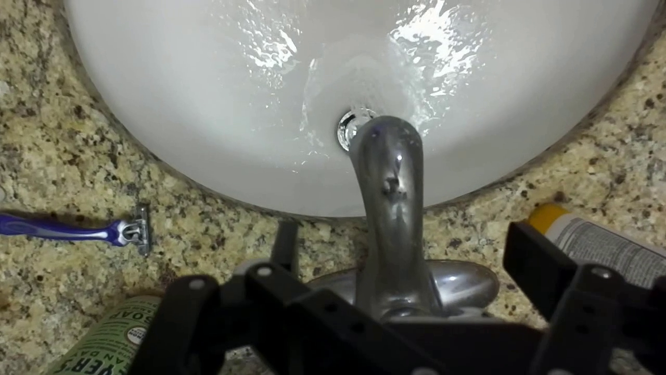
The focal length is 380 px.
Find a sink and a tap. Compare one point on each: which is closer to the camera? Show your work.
Sink: at (197, 120), depth: about 28.3 cm
Tap: at (393, 208), depth: about 20.4 cm
Comparison: 20.4 < 28.3
Closer: tap
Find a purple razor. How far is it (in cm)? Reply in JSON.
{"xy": [63, 229], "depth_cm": 26.3}
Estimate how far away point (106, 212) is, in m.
0.283
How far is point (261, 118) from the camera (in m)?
0.280
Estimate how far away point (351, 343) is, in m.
0.081
